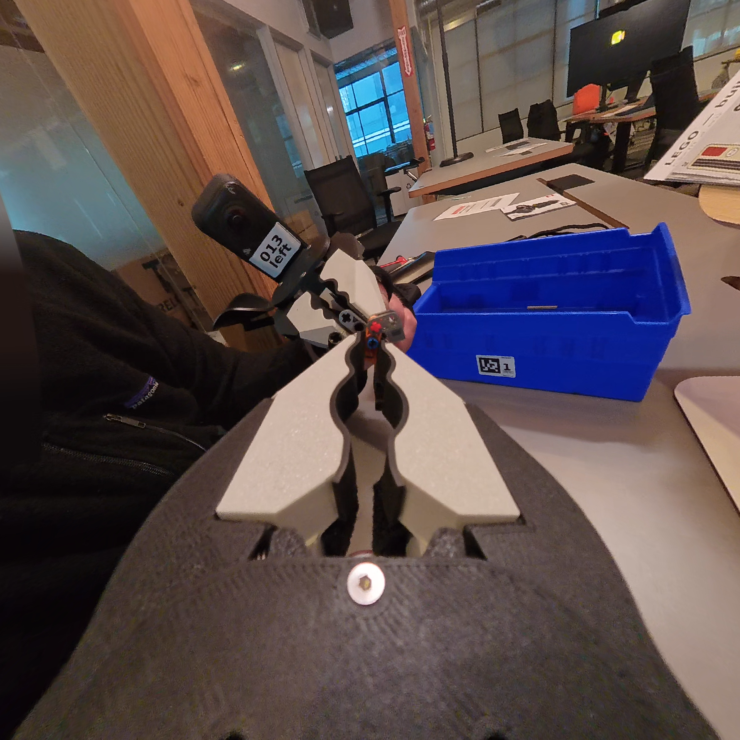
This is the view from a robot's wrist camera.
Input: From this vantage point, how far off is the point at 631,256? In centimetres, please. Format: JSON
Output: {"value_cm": 38.2}
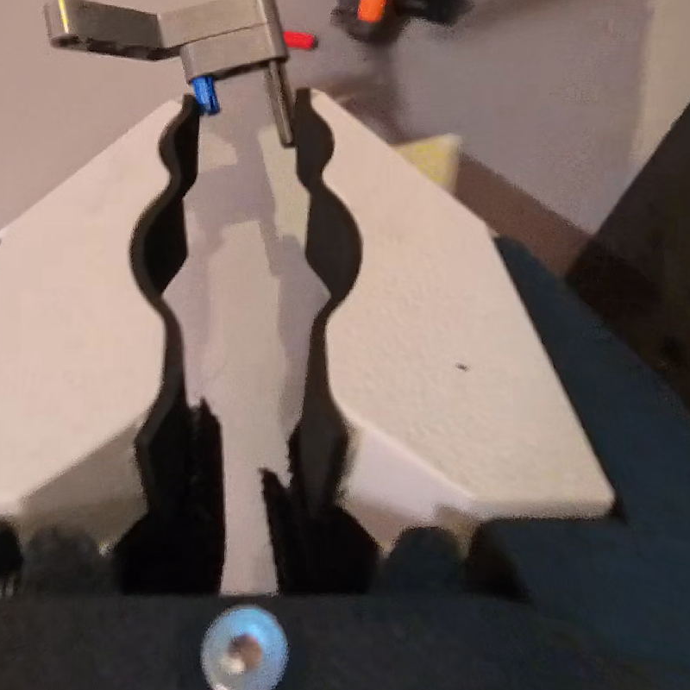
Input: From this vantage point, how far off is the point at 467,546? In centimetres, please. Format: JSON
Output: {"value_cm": 7.1}
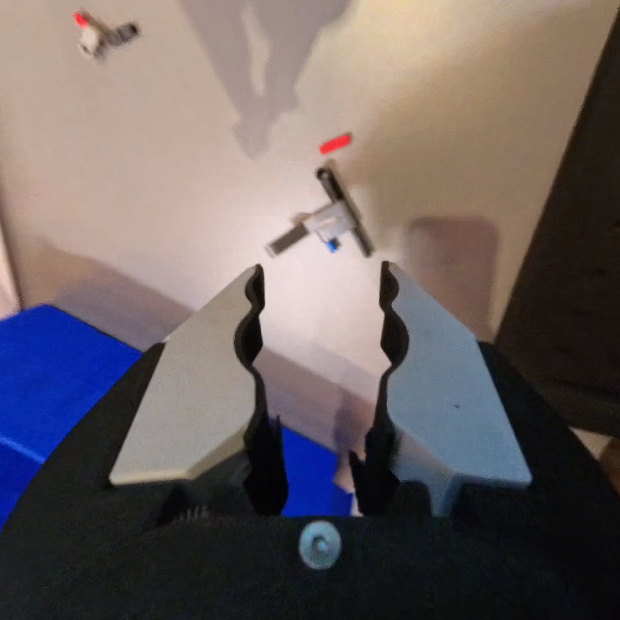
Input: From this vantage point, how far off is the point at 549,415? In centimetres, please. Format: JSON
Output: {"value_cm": 7.1}
